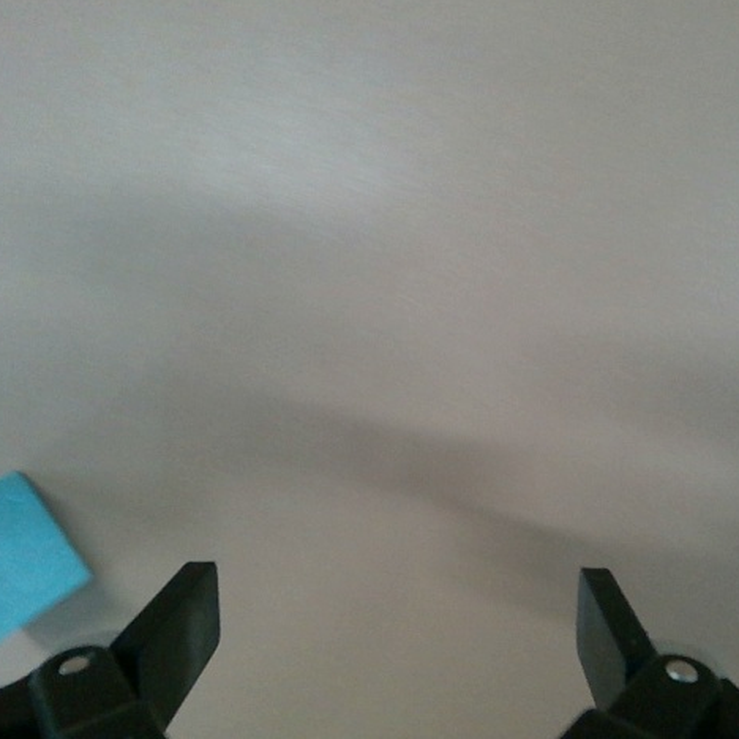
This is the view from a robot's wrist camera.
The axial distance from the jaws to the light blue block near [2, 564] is 9.0cm.
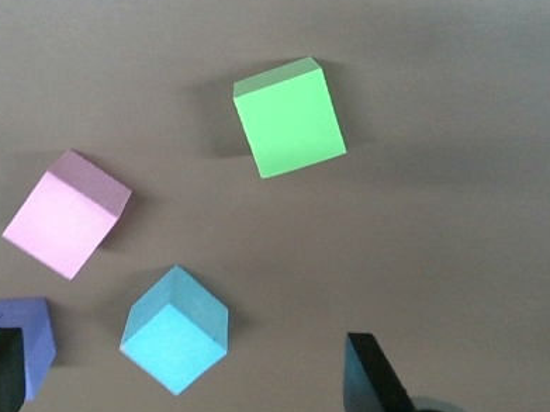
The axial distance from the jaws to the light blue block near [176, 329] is 24.1cm.
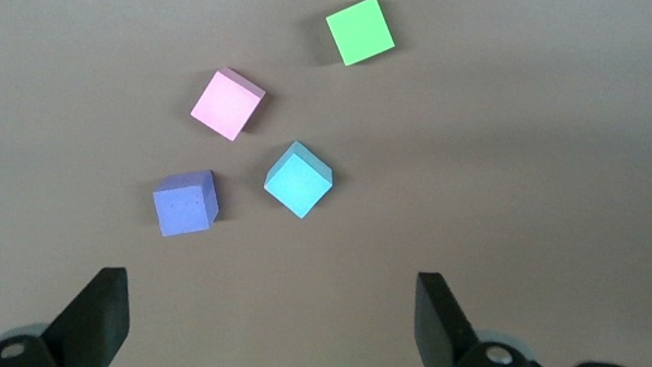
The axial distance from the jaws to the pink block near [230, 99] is 41.6cm.
